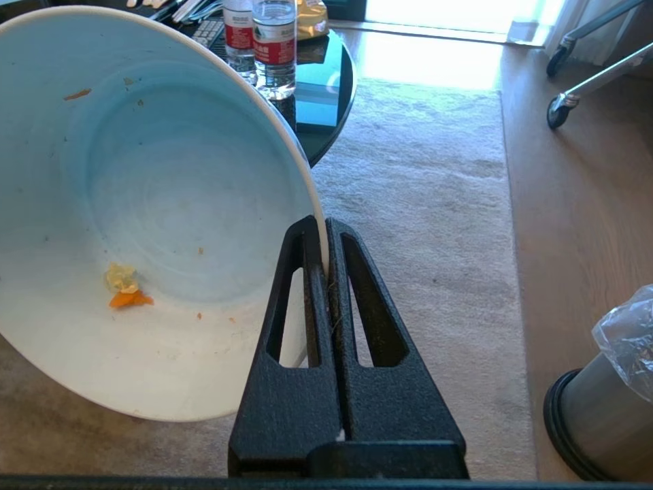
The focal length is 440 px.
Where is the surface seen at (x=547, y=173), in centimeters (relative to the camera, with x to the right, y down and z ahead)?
(61.7, -20.0, 129.1)

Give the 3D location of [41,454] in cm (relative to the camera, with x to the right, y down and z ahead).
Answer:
(-49.5, 36.4, 71.4)

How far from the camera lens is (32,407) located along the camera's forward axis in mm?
766

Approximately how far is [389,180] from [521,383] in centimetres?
63.5

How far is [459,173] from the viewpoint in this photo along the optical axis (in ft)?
4.172

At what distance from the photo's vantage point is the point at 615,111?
151.1 centimetres

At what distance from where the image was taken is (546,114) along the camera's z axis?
4.889 feet

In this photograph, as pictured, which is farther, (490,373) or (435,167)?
(435,167)

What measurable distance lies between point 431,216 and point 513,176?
0.990ft

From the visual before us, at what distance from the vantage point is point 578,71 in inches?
66.24

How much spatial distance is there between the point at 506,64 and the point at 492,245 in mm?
953

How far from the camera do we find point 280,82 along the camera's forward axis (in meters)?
0.672

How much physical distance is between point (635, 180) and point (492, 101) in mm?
486

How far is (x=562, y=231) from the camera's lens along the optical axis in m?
1.149

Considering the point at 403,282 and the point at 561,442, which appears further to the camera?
the point at 403,282

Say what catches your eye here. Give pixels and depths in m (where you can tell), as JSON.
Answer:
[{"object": "dish", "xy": [53, 171]}, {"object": "steel trash bin", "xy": [604, 421], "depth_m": 0.714}]

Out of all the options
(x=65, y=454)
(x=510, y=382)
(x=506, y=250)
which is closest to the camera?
(x=65, y=454)

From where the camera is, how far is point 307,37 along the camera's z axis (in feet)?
2.788
